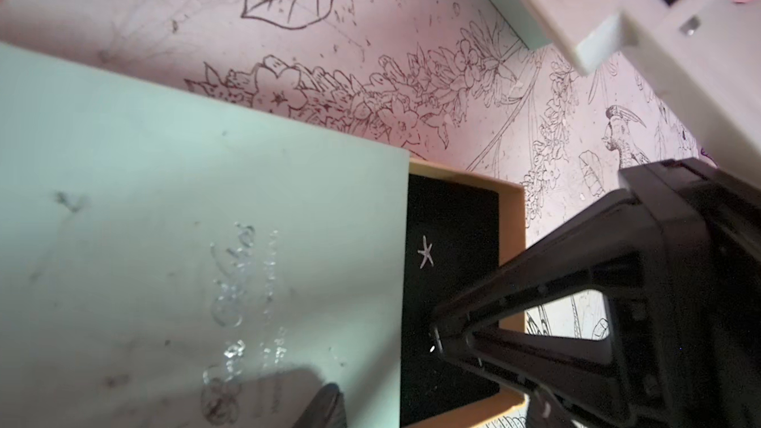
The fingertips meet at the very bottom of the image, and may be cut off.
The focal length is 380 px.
### Operator question: is the open drawer at (x=510, y=236) to the gripper's left in this view? (Y/N)
N

### if the hand moves 0.055 metres straight ahead, does it still fall short of the open drawer at (x=510, y=236)
(Y/N)
Y

